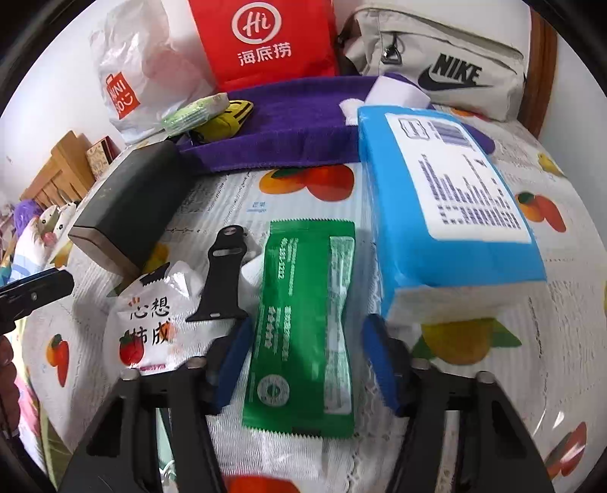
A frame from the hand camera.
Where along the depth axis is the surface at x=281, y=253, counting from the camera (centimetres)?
13.5cm
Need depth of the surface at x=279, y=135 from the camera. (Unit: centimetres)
18.3cm
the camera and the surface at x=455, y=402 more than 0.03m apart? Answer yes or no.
Yes
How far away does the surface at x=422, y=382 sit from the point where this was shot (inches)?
2.4in
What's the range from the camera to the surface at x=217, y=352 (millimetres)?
81mm
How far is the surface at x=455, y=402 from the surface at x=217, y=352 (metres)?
0.089m
